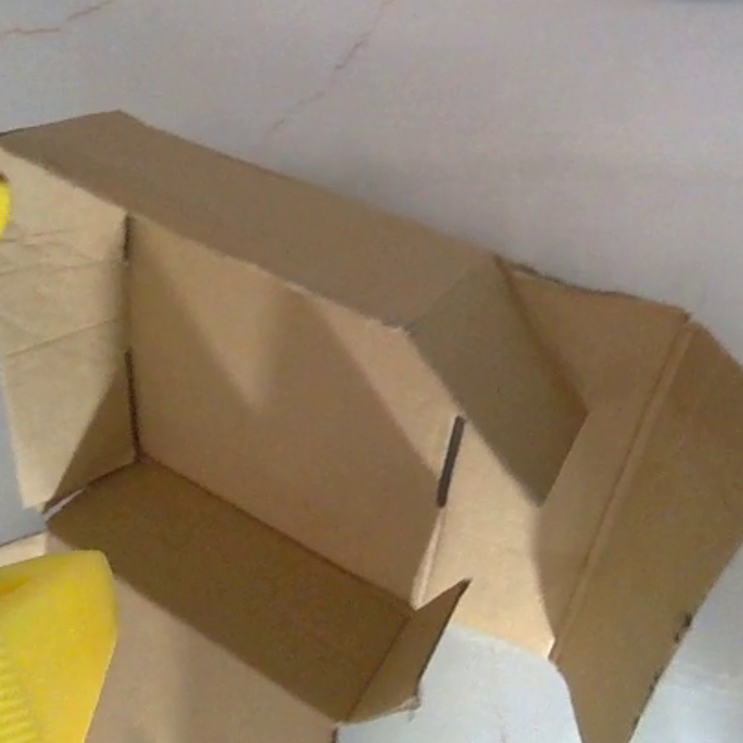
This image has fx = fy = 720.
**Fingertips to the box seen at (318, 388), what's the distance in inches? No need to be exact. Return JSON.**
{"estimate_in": 6}

